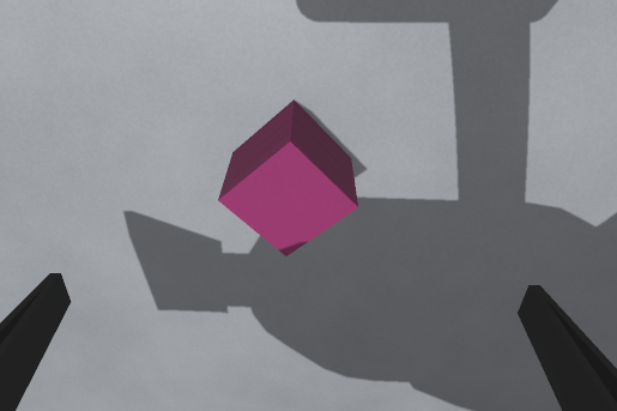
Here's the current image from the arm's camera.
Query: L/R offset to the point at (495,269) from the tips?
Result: Looks like 58 mm to the right.
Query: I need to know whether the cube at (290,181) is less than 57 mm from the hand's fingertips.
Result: yes
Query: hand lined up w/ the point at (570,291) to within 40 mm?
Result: no
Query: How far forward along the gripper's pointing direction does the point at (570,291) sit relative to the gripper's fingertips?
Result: 27 mm more.
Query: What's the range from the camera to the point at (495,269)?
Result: I'd estimate 130 mm.
